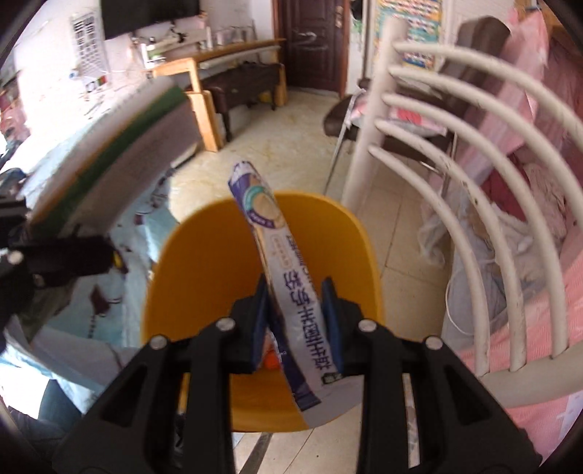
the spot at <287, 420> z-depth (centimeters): 11
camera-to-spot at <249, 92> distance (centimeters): 146
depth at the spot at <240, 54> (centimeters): 125
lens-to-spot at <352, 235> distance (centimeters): 21
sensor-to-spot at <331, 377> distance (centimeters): 8
